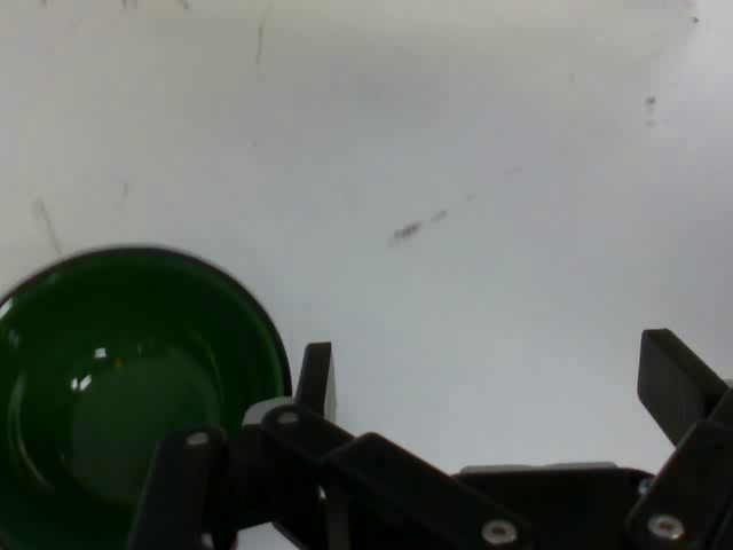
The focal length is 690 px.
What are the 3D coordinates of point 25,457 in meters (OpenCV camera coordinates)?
(-0.170, 0.091, 0.347)

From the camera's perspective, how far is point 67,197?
422mm

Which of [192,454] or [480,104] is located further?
[480,104]

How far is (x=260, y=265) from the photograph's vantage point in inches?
16.51

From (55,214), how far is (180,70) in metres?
0.131

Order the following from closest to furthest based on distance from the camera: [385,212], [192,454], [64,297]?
[192,454]
[64,297]
[385,212]

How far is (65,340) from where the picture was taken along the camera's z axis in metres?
0.362

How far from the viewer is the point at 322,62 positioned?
0.490 m

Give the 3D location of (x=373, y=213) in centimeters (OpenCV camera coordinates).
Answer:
(0.4, -3.9, 44.3)

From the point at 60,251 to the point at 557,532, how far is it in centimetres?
37.4

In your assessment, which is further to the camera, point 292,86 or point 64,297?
point 292,86

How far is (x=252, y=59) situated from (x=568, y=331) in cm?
28.1

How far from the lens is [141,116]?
453 mm

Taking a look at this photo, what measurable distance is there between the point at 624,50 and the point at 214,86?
30.5 cm

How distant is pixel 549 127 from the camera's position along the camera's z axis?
1.597 ft

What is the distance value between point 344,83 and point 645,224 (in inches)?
8.88

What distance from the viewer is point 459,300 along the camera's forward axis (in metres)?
0.428

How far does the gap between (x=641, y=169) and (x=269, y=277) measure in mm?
267

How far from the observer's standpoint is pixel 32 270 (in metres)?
0.404

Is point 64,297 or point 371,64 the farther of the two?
point 371,64

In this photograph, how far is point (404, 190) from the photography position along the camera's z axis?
0.453m

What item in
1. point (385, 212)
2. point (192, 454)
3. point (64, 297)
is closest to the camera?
point (192, 454)

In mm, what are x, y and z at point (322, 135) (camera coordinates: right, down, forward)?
(-30, -93, 462)
